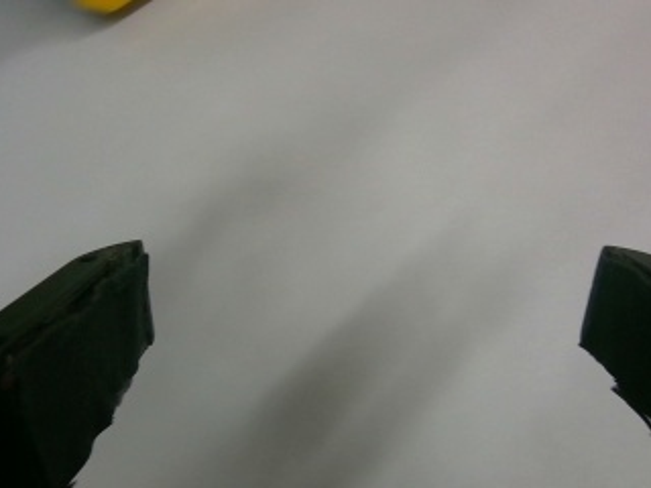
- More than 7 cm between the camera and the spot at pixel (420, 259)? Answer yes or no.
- yes
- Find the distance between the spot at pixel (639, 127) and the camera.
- Roughly 19.7 cm.
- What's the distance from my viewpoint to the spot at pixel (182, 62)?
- Estimated at 19.8 cm.
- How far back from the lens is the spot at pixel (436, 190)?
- 18.3 cm from the camera.
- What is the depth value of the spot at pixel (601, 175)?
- Around 18.9 cm.
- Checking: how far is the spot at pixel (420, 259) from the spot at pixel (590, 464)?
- 9.3 cm or so.
